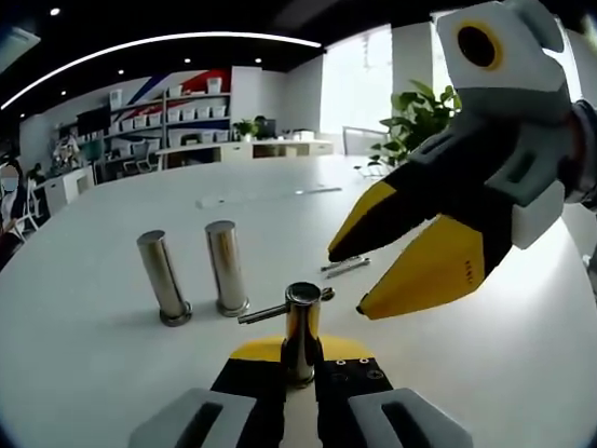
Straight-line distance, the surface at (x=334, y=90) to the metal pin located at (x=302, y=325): 4492 mm.
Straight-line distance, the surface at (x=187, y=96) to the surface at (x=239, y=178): 4829 mm.
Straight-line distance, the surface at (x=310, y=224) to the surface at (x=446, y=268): 248 mm.
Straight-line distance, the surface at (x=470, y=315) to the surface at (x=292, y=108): 5716 mm.
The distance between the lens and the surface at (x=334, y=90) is 3725 mm.
